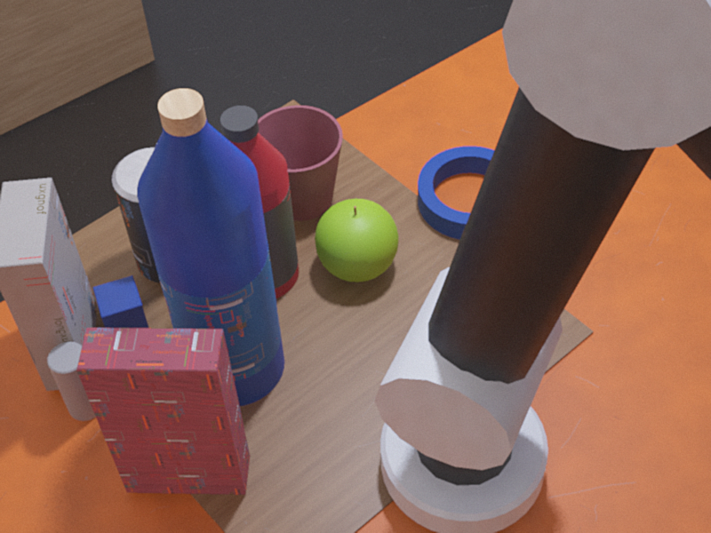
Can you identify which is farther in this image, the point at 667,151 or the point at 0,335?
the point at 667,151

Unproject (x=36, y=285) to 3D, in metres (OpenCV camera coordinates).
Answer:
(-0.247, 0.015, 0.858)

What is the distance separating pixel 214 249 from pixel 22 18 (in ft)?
5.347

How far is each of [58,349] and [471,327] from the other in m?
0.382

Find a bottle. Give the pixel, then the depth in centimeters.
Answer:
(212, 242), 78.6 centimeters

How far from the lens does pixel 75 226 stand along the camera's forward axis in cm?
221.5

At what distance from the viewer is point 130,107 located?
243.0cm

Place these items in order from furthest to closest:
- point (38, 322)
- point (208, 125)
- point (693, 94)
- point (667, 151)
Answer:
point (667, 151) → point (38, 322) → point (208, 125) → point (693, 94)

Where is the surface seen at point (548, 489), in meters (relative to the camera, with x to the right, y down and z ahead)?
(0.157, 0.181, 0.897)

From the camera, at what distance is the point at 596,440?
0.924m

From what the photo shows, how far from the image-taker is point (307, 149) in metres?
1.100

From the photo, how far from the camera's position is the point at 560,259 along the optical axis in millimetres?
622

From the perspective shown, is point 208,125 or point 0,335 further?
point 0,335

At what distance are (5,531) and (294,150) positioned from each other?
1.473 ft

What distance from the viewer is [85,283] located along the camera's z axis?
0.987 m

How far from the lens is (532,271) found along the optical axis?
2.073 ft

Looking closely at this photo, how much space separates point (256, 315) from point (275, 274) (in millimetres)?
131

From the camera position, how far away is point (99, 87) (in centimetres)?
247.6
